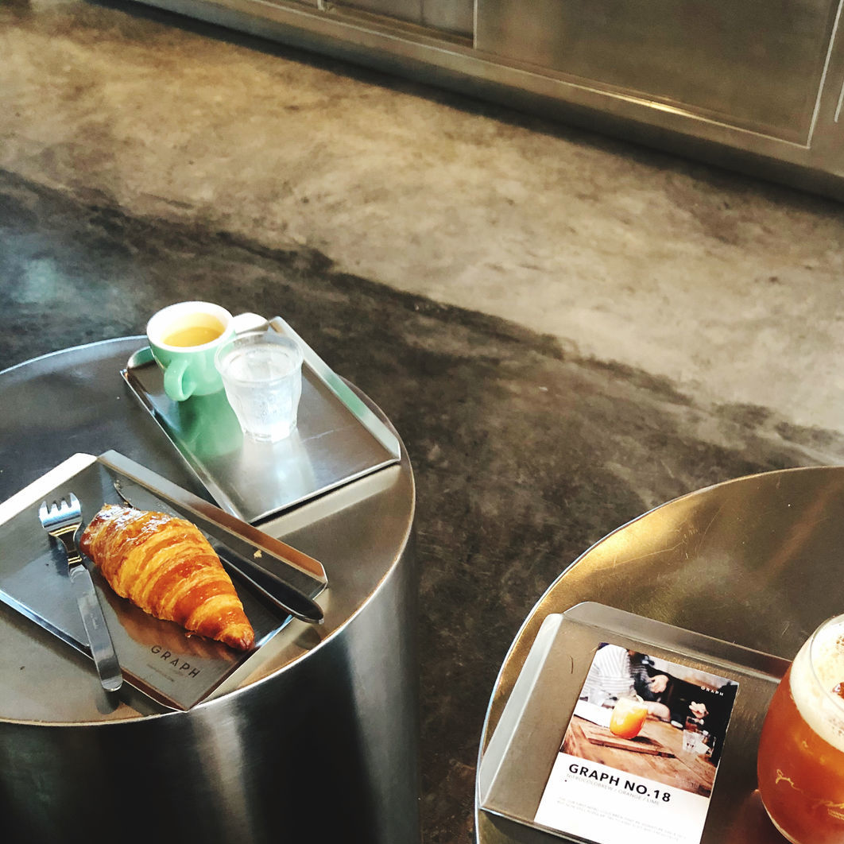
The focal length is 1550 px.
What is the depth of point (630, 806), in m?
0.774
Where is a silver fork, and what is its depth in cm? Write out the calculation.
Pixel: (83, 586)
Edge pixels: (55, 502), (114, 692)
Span in pixels = √((114 - 55)² + (692 - 502)²) = 199 px
Real span ≈ 11.3 cm
Depth = focal length × real span / span in pixels = 1550 × 11.3 / 199 = 88.0 cm
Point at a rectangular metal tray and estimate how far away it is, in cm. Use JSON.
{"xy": [737, 823], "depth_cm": 77.2}
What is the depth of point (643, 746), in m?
0.799
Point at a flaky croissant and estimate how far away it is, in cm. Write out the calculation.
Pixel: (168, 571)
Edge pixels: (94, 518), (253, 638)
Span in pixels = √((253 - 94)² + (638 - 518)²) = 199 px
Real span ≈ 11.2 cm
Depth = focal length × real span / span in pixels = 1550 × 11.2 / 199 = 87.2 cm
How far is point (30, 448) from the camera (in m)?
1.002
